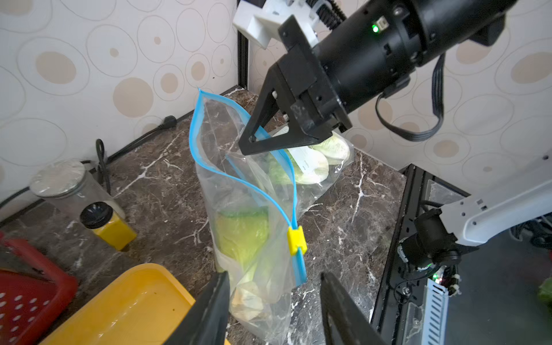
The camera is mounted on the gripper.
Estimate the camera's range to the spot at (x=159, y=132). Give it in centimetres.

~60.5cm.

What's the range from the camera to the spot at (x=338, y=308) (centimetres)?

~7.0cm.

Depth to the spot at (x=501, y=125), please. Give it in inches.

~18.9in.

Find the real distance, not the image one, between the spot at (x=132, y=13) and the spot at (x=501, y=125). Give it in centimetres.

~92.9cm.

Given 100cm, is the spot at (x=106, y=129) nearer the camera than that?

Yes.

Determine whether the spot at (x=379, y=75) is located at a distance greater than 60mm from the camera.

Yes.

